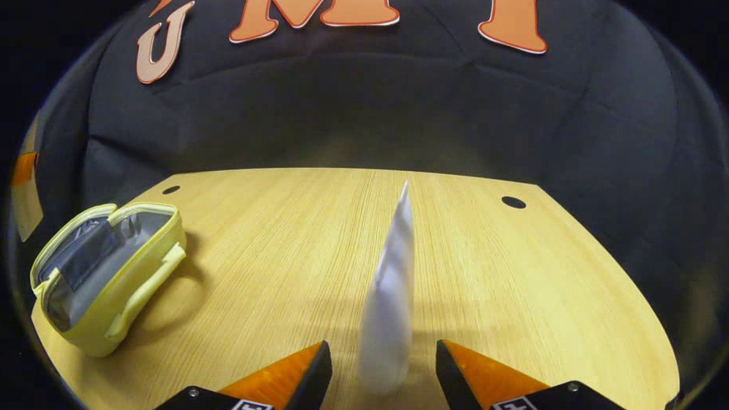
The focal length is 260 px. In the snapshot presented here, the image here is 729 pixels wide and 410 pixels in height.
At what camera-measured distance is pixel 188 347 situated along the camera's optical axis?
0.541 feet

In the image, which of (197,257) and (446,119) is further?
(446,119)

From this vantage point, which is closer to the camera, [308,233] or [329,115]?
[308,233]

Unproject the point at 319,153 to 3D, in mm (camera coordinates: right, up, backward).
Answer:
(-106, 138, -585)

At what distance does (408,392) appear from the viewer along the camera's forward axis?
0.469 ft

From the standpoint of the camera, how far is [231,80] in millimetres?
463

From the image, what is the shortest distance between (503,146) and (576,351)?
50.9 cm

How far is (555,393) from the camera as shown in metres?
0.048

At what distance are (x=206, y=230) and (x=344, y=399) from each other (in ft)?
1.139

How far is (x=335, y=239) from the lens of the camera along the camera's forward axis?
34.7 cm

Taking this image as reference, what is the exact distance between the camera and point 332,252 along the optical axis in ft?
1.051

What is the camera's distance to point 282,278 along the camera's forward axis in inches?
10.68

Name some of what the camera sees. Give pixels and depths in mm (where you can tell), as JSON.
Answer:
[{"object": "white tube", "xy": [392, 301]}, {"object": "open suitcase", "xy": [107, 277]}, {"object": "tabletop", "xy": [550, 286], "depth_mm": 242}]

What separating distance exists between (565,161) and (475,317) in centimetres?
57.7

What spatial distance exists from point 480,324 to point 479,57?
1.759 feet

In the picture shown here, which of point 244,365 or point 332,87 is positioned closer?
point 244,365

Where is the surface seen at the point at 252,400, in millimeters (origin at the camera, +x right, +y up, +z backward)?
(-49, -87, -66)

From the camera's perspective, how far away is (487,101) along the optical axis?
1.513ft
